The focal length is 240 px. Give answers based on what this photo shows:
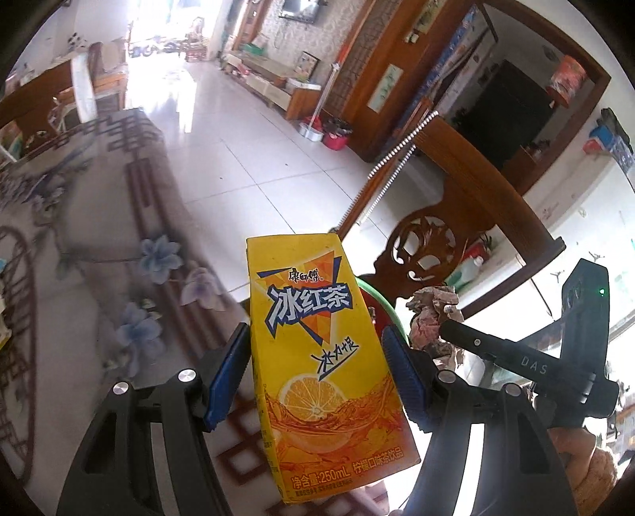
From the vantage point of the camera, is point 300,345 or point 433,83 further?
point 433,83

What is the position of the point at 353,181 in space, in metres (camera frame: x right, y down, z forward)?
(0.286, -0.677, 1.831)

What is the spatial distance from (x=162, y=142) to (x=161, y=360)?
1.337 ft

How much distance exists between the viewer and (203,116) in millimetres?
1740

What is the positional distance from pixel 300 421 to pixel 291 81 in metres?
2.631

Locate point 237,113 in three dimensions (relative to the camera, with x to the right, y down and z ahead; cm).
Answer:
(-76.4, -147.6, 191.8)

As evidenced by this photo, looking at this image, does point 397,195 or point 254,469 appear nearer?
point 254,469

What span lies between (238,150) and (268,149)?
0.250 metres

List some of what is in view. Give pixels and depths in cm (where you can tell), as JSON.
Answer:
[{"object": "yellow iced-tea carton", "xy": [317, 357], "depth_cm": 9.7}, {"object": "floral-clothed table", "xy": [99, 246]}]

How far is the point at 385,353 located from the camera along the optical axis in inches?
4.10

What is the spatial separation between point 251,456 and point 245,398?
2.32 inches

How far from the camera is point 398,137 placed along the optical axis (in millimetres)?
419

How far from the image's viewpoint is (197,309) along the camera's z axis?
0.743ft

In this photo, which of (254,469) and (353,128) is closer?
(254,469)

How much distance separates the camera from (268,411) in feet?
0.267

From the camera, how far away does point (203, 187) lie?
128.5cm

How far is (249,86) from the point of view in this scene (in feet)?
7.465

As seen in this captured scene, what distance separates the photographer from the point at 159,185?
0.289 metres
